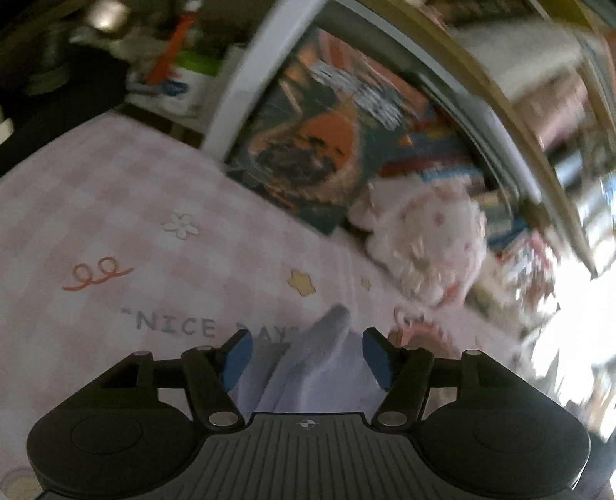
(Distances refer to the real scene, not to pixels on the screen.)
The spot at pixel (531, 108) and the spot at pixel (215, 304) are 19.5 inches apart.
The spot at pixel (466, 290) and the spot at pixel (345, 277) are 8.7 inches apart.
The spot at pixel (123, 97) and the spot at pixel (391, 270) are 19.8 inches apart.
